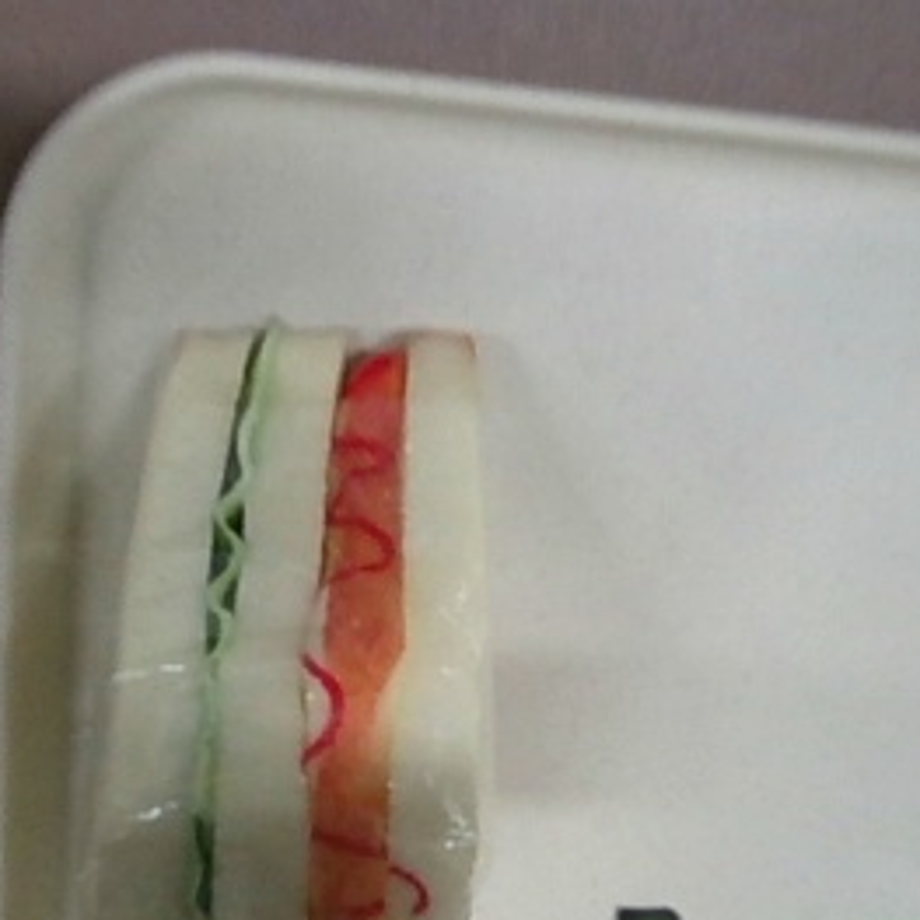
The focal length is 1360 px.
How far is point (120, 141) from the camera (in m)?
0.210
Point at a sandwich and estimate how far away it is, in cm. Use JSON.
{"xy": [295, 799], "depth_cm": 15.9}
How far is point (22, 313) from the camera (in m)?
0.214
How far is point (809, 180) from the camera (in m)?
0.220
